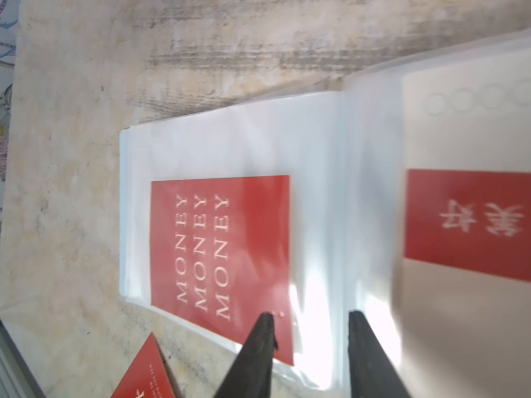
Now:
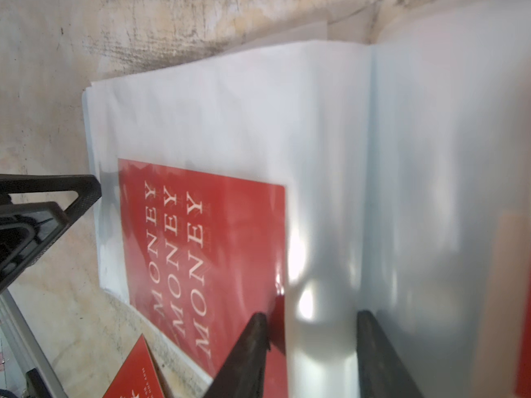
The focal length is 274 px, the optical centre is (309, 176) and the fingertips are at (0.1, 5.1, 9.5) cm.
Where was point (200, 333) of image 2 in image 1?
[221, 303]
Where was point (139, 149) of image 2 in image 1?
[174, 171]
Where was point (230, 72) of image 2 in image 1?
[257, 112]
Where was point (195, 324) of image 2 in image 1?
[217, 297]
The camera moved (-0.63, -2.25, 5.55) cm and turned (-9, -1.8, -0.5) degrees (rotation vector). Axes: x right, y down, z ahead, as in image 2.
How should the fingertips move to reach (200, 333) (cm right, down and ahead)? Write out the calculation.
Match in image 1: (221, 303)
Lens distortion: small
Corrected for the turn = (221, 303) rotated by (9, 1.8, 0.5) degrees = (234, 252)
Parallax in y = 252 - 333 = -81 px
Pixels from centre = 252 - 176 = 76 px
Depth = (focal length * move down - pixels from centre * move ahead) / parallax = (274 * (-2.25) - 76 * 5.55) / (-81) = (-616.5 - 421.8) / (-81) = -1038.3 / (-81) = 12.8 cm
Right of the camera: about -5.1 cm
Down from the camera: about 6.9 cm
Offset = (right, down, depth) - fingertips = (-5.1, 6.9, 12.8) - (0.1, 5.1, 9.5) = (-5.2, 1.8, 3.3) cm
Between the fingers? no
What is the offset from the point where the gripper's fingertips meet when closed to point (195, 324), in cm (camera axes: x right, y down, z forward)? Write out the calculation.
Match in image 1: (217, 297)
Lens distortion: small
Corrected for the turn = (217, 297) rotated by (9, 1.8, 0.5) degrees = (230, 247)
Parallax in y = 247 - 324 = -77 px
Pixels from centre = 247 - 176 = 71 px
Depth = (focal length * move down - pixels from centre * move ahead) / parallax = (274 * (-2.25) - 71 * 5.55) / (-77) = (-616.5 - 394.05) / (-77) = -1010.55 / (-77) = 13.1 cm
Right of the camera: about -5.5 cm
Down from the camera: about 6.6 cm
Offset = (right, down, depth) - fingertips = (-5.5, 6.6, 13.1) - (0.1, 5.1, 9.5) = (-5.6, 1.5, 3.6) cm
Between the fingers? no
